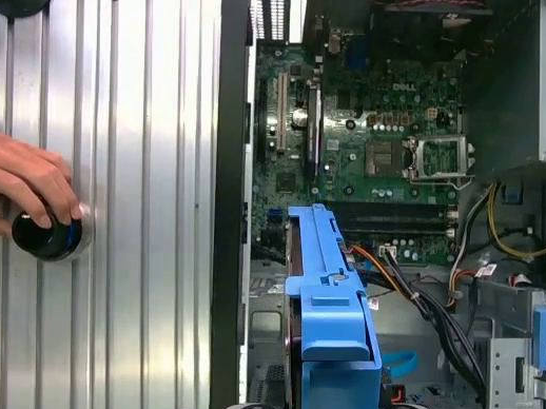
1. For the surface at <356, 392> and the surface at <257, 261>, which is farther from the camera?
surface at <257, 261>
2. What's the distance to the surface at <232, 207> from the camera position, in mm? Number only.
314
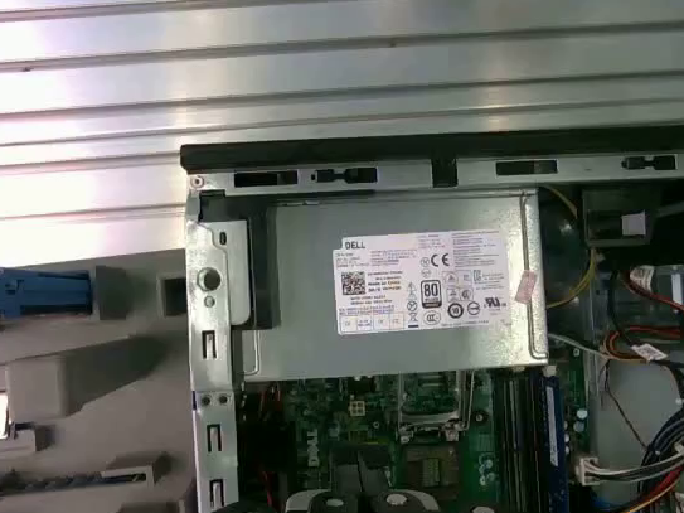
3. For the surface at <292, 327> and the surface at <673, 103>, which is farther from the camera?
surface at <673, 103>
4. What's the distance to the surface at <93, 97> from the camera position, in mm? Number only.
381
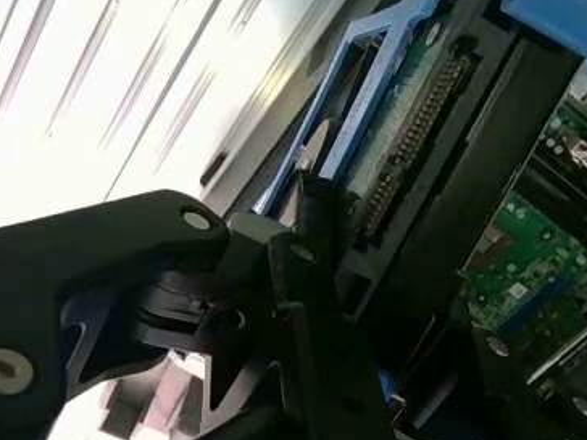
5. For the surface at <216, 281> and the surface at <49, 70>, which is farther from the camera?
surface at <49, 70>
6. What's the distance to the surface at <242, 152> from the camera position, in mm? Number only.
515
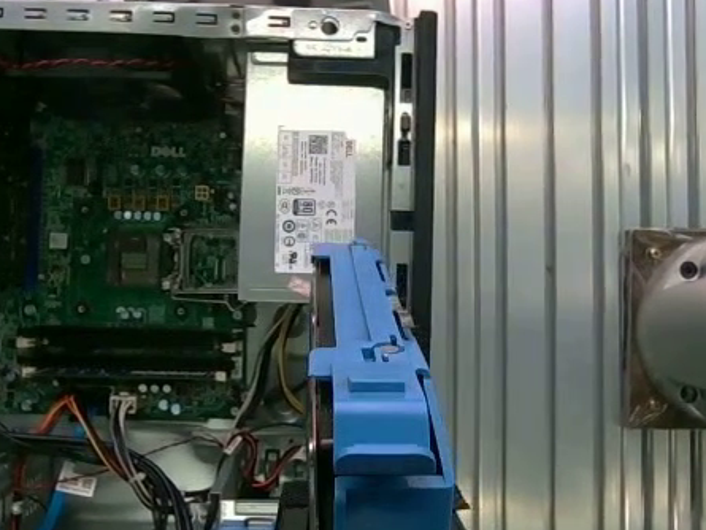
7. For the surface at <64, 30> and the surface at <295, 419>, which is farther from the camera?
surface at <295, 419>
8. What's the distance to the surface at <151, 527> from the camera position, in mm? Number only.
480
